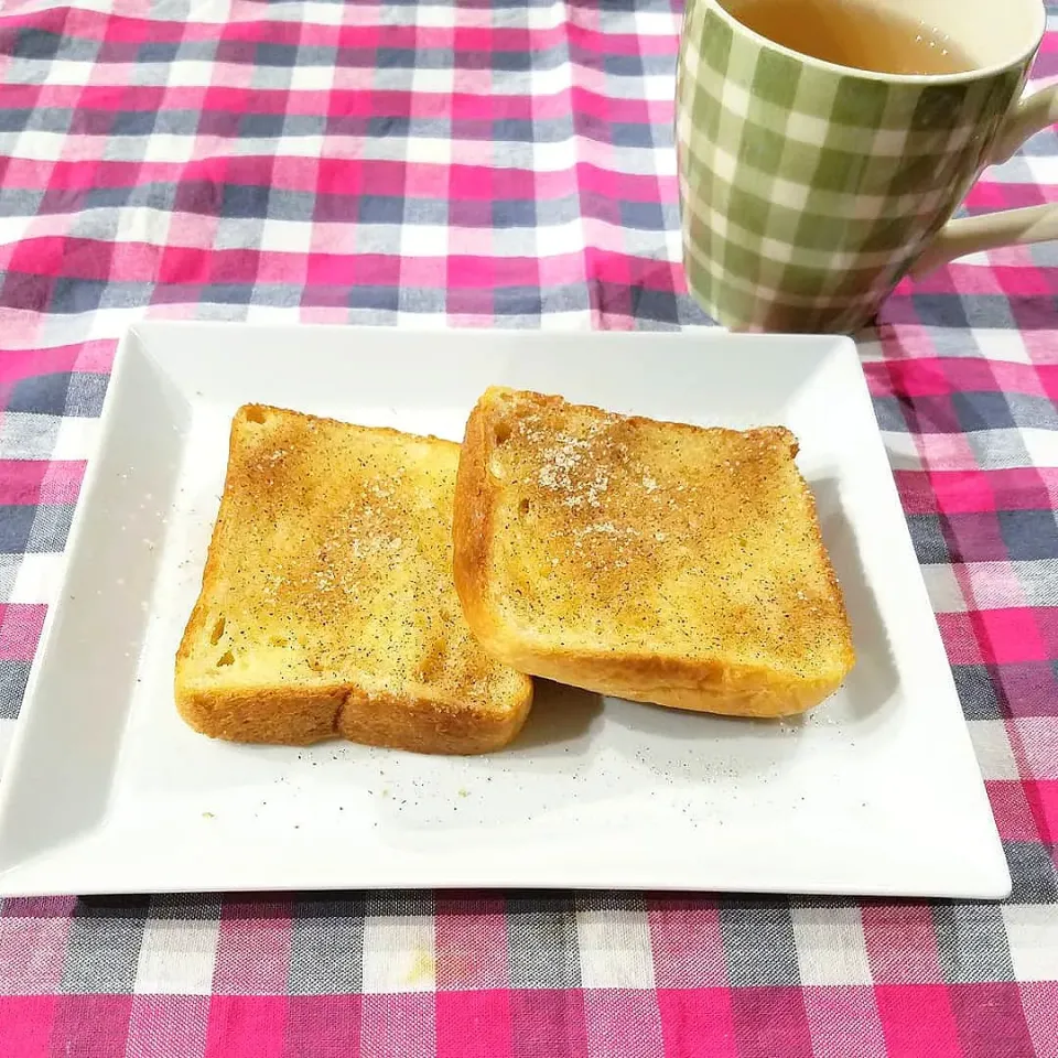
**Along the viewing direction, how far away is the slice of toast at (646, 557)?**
40.1 centimeters

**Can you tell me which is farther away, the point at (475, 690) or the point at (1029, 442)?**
the point at (1029, 442)

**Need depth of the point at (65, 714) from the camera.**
37.4 centimeters

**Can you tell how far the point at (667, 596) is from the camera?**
39.4 centimeters

